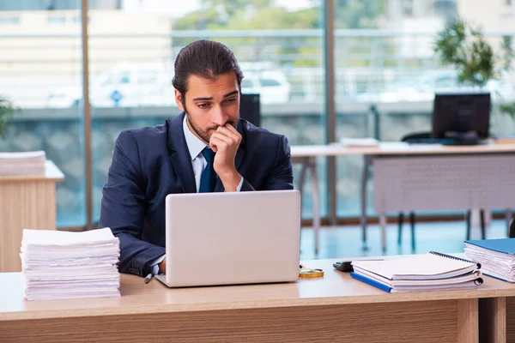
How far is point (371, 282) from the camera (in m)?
3.00
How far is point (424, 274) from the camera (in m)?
2.95
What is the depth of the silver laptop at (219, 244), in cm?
286.5
